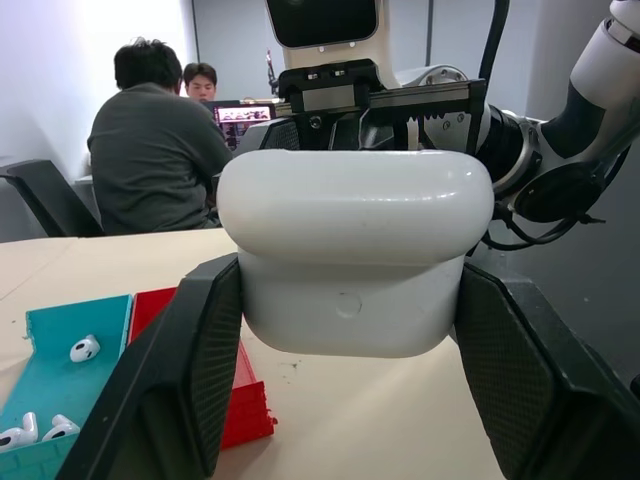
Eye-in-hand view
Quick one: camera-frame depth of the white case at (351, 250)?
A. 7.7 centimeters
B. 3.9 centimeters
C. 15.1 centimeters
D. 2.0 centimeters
A. 7.7 centimeters
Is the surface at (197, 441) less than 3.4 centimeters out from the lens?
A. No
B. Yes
A. No
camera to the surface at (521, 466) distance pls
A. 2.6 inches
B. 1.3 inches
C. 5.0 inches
A. 2.6 inches
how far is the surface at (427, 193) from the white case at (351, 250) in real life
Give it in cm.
1.8 centimeters
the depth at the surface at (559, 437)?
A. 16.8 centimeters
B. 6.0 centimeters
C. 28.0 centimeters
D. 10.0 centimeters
B. 6.0 centimeters
